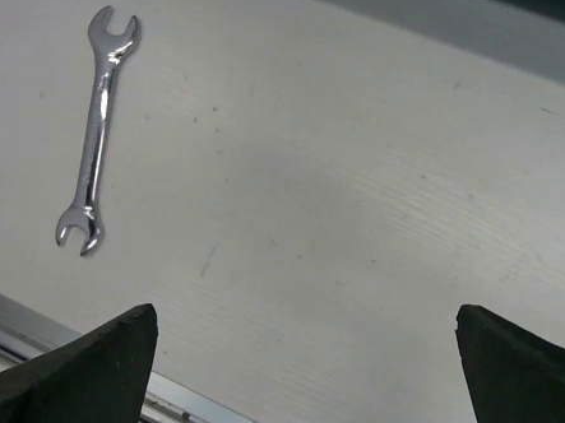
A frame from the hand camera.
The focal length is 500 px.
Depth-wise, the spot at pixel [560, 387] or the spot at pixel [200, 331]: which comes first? the spot at pixel [560, 387]
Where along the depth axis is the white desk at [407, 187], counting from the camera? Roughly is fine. 34 centimetres
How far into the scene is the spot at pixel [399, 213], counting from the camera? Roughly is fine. 33 centimetres
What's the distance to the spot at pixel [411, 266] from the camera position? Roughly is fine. 33 centimetres
